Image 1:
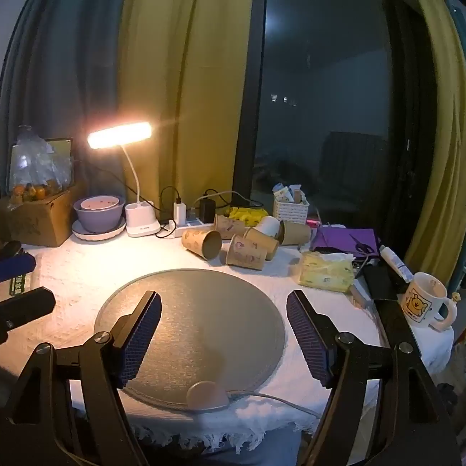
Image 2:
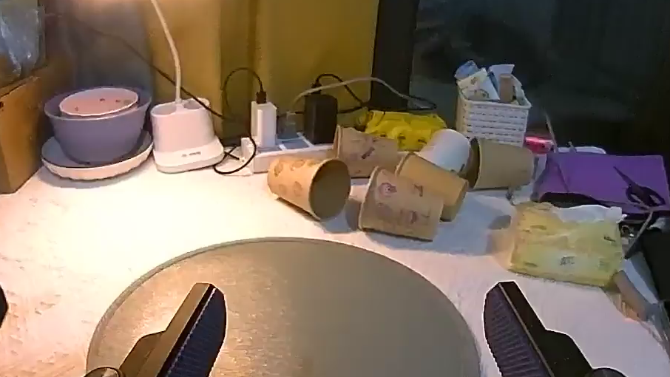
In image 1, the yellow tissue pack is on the right.
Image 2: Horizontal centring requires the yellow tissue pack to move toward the left.
